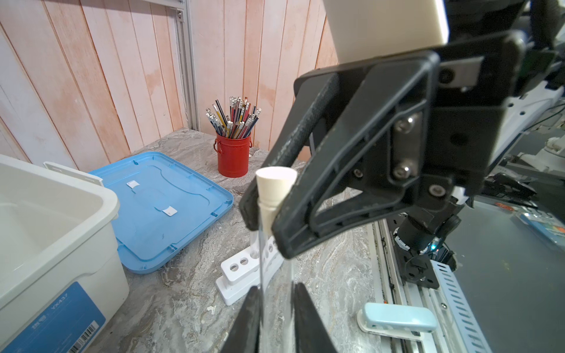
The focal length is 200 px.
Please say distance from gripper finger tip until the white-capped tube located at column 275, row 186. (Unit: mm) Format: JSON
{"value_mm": 55}
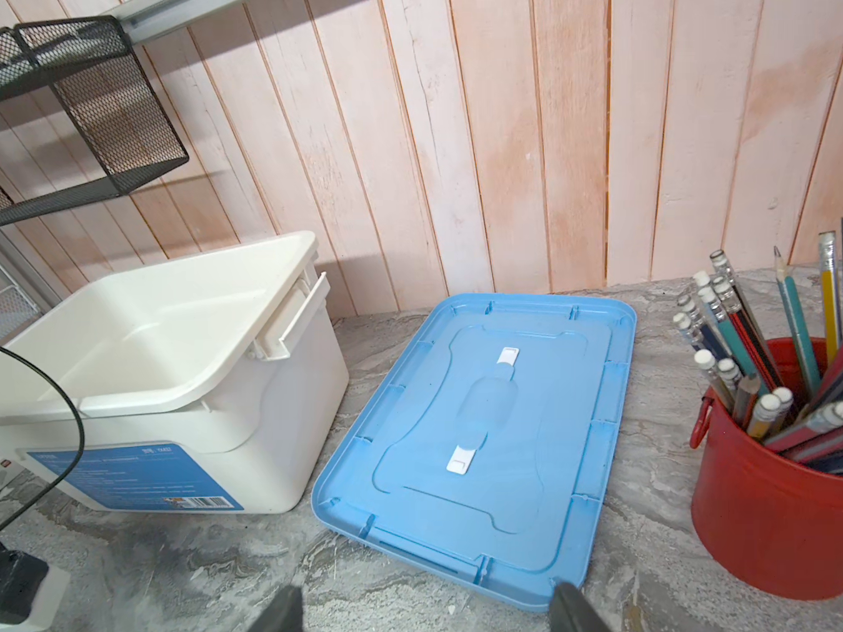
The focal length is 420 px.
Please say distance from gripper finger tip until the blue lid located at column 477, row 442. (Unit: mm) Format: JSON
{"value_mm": 302}
